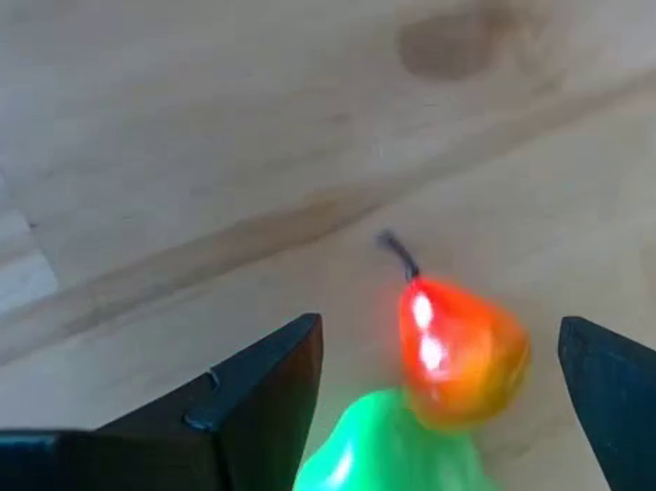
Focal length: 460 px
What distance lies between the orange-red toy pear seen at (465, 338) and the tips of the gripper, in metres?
0.009 m.

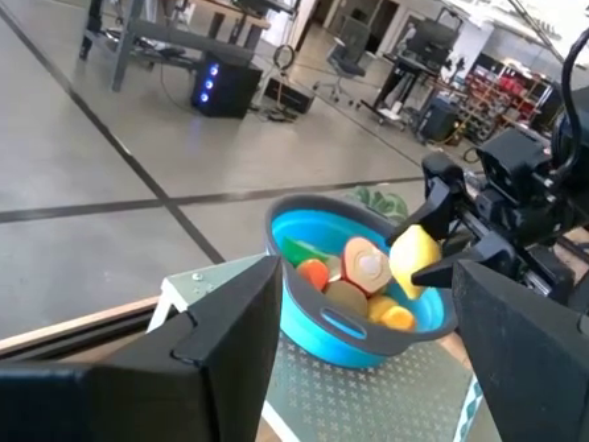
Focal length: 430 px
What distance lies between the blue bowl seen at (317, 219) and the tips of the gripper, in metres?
0.345 m.

